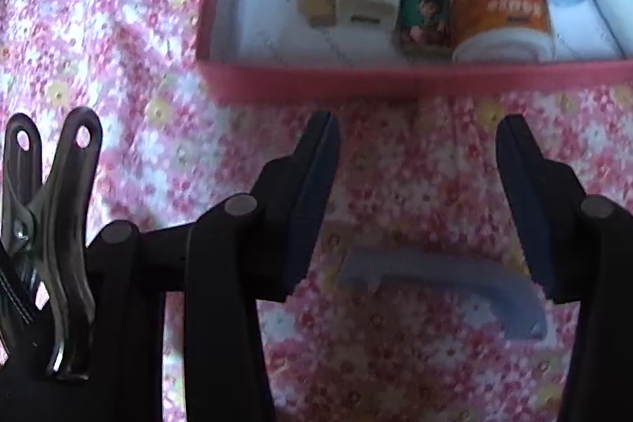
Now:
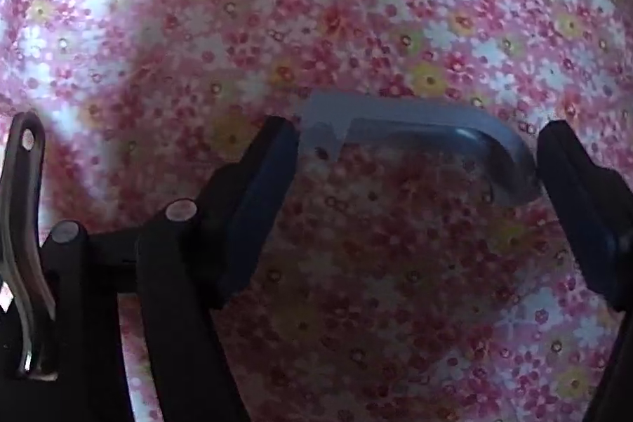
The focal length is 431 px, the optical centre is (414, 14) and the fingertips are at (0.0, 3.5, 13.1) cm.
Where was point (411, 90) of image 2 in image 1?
[503, 266]
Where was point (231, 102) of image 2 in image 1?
[344, 251]
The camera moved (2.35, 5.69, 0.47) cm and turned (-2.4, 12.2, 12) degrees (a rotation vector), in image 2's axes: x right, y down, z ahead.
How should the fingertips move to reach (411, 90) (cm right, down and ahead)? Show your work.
In image 1: (503, 266)
Lens distortion: too large to triangulate
Estimated depth ≈ 14.1 cm
Right of the camera = (x − centre x) × depth ÷ focal length = (411 − 414) × 14.1 ÷ 431 = -0.1 cm
Down from the camera = (y − centre y) × depth ÷ focal length = (90 − 14) × 14.1 ÷ 431 = 2.5 cm
Offset = (right, down, depth) − fingertips = (-0.1, 2.5, 14.1) − (0.0, 3.5, 13.1) = (-0.1, -1.0, 1.0) cm
Between the fingers? maybe
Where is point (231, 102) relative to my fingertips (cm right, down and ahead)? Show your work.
In image 1: (344, 251)
Lens distortion: too large to triangulate
Estimated depth ≈ 12.5 cm
Right of the camera ≈ -5.8 cm
Down from the camera ≈ 2.8 cm
Offset = (right, down, depth) − fingertips = (-5.8, 2.8, 12.5) − (0.0, 3.5, 13.1) = (-5.8, -0.7, -0.6) cm
Between the fingers? no
